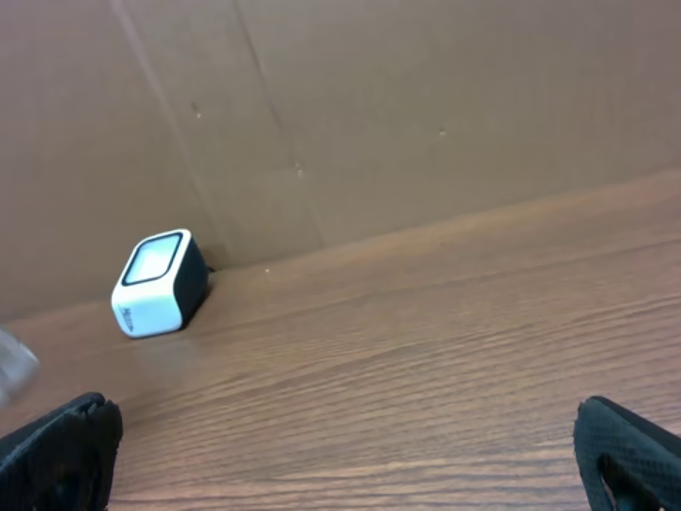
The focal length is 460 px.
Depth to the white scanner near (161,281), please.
approximately 56.0 centimeters
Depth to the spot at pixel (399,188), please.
approximately 61.0 centimeters
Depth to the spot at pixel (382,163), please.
approximately 59.7 centimeters
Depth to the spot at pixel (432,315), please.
approximately 43.7 centimeters
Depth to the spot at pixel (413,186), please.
approximately 60.6 centimeters
